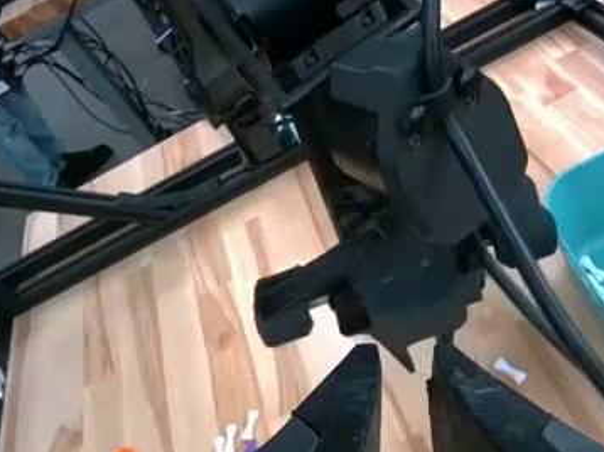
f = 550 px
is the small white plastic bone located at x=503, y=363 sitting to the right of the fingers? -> yes
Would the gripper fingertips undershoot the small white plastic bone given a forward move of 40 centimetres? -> no
